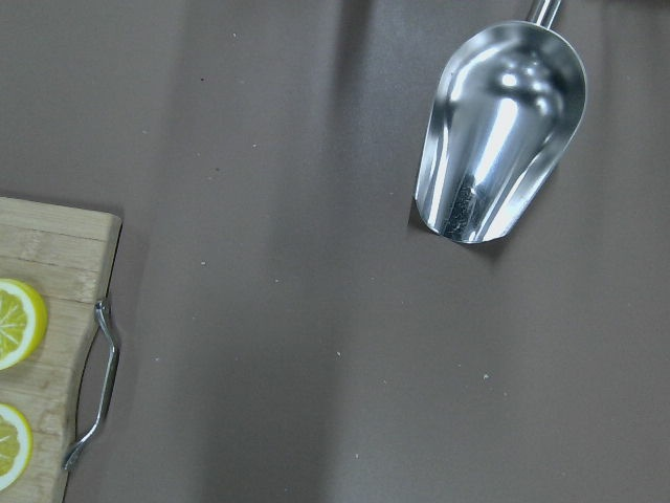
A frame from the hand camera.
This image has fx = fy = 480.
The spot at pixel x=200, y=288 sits 35.6 centimetres from the camera.
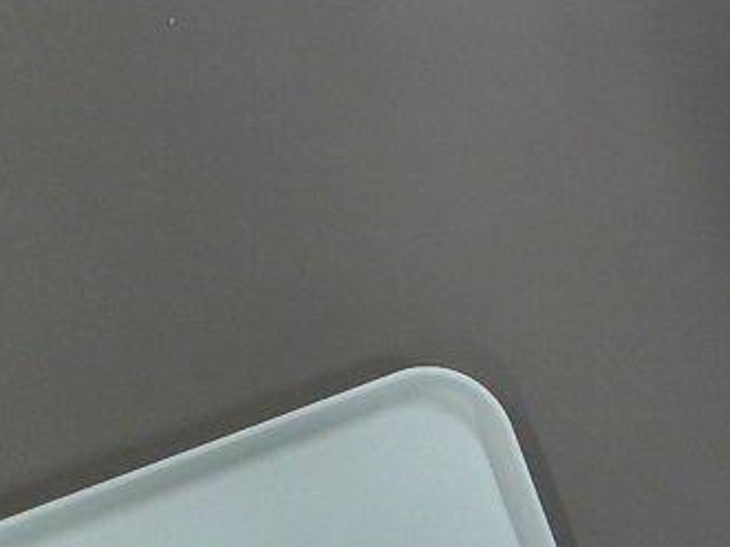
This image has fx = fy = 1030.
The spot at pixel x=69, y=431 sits 36.5 centimetres from the camera.
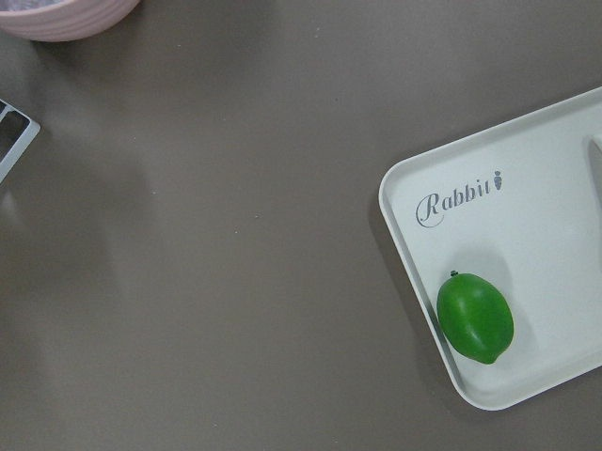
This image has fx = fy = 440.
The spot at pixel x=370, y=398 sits 36.3 centimetres from the camera.
